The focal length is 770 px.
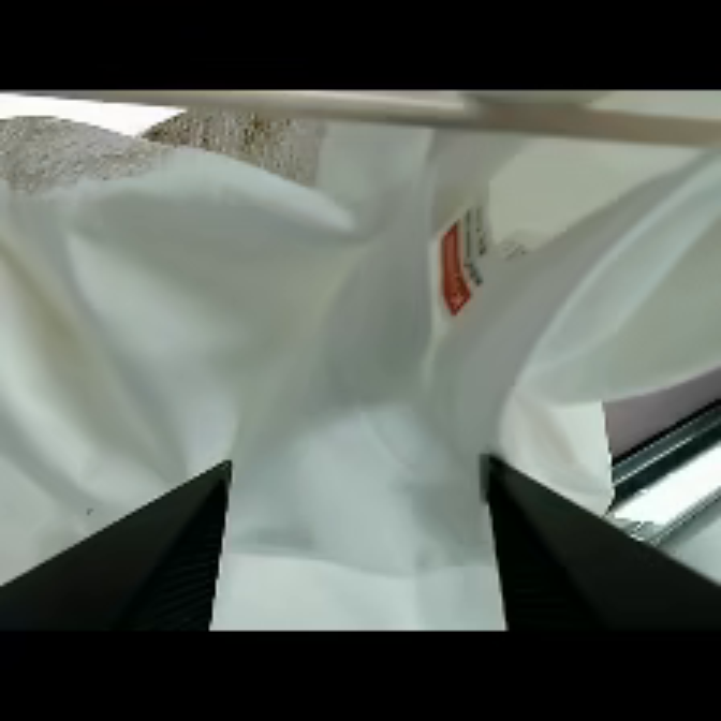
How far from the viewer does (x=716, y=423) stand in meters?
0.498

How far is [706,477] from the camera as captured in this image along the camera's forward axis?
1.632 feet

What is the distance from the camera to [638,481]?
0.467 metres

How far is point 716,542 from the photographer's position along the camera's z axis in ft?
1.645
